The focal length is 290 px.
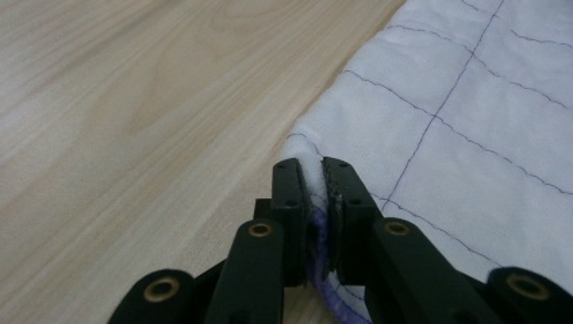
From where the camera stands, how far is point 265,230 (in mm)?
69

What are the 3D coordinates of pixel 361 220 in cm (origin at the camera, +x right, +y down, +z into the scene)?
(1.9, 1.5, 7.4)

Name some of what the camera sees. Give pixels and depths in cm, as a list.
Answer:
- cloth (458, 122): 12.8 cm

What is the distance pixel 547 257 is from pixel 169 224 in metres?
0.126

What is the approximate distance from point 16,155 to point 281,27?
136 millimetres

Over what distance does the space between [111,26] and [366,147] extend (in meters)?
0.148

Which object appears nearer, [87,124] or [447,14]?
[87,124]

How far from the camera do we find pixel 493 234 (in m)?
0.095

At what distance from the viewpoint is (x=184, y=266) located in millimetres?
99

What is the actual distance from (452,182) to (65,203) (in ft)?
0.463

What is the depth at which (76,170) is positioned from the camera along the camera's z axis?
4.46 inches

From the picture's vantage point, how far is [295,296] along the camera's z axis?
83 mm

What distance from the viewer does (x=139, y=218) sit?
106 millimetres

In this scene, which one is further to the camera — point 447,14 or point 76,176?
point 447,14

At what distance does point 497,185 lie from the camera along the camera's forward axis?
10.7cm

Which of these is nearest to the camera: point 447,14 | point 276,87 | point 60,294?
point 60,294

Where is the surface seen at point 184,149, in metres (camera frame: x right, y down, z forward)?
(-0.042, -0.005, 0.121)

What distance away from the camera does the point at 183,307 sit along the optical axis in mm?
53
